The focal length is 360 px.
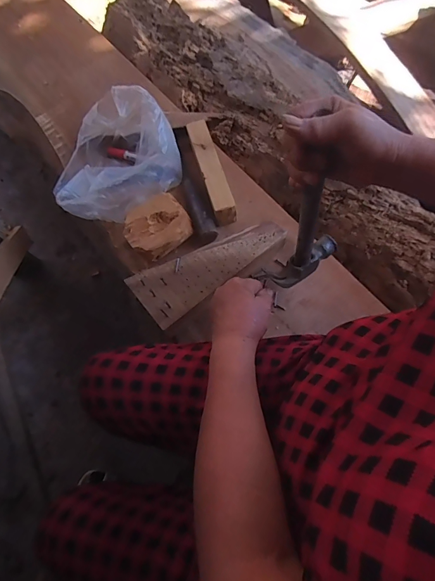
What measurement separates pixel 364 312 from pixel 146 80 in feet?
2.15

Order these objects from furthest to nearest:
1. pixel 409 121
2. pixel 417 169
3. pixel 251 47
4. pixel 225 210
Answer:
pixel 251 47 > pixel 409 121 > pixel 225 210 > pixel 417 169

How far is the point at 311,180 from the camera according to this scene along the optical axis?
352 mm

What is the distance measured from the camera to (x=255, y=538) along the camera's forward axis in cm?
21.8

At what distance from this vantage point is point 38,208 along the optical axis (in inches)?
39.02

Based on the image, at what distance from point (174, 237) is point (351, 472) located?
17.88 inches

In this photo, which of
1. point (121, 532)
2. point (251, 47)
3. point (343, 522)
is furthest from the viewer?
point (251, 47)

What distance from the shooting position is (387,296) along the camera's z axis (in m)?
0.56

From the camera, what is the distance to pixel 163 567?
13.28 inches

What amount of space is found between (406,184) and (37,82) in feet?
2.80

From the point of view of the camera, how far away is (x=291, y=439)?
0.984 feet

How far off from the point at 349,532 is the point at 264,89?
30.64 inches

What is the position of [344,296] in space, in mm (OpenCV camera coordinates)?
(192, 9, 553)

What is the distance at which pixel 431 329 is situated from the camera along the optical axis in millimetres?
213

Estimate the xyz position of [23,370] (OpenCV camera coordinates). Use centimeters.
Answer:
(-45.5, 18.7, 85.5)

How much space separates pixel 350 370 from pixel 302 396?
46 mm

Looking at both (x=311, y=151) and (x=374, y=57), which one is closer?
(x=311, y=151)

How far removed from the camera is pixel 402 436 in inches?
7.07

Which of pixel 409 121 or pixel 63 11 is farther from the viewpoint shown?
pixel 63 11

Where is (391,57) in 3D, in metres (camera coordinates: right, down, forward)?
(0.437, -0.585, 0.916)

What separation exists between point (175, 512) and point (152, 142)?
0.55 meters

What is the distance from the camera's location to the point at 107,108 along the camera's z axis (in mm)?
604
